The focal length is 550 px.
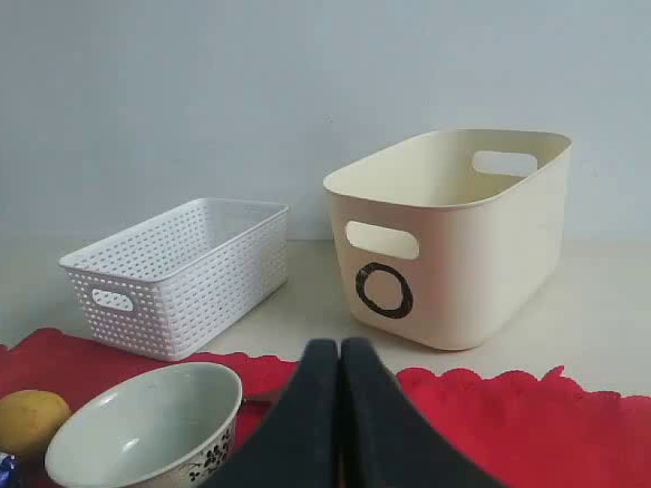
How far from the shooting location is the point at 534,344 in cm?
48.2

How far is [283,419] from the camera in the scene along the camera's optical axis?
0.085m

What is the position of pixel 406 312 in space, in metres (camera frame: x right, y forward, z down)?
(0.071, 0.487, 0.061)

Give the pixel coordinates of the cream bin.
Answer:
[455, 236]

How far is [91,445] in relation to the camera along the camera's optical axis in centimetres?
38.7

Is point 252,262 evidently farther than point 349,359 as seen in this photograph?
Yes

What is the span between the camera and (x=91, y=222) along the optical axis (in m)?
0.876

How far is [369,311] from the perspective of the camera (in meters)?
0.524

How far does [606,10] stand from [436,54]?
0.175 m

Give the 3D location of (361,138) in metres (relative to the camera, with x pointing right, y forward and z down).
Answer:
(0.046, 0.689, -0.133)

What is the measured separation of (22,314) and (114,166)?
268 mm

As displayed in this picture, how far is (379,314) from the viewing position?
0.514m

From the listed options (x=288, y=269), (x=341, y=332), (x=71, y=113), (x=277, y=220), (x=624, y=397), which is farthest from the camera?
(x=71, y=113)

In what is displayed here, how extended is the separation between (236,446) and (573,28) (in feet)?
1.710

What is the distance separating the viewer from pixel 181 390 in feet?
1.400

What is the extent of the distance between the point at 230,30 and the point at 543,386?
540 millimetres

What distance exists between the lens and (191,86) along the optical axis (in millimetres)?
730

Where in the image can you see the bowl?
(144, 431)

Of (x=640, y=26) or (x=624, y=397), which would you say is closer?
(x=624, y=397)
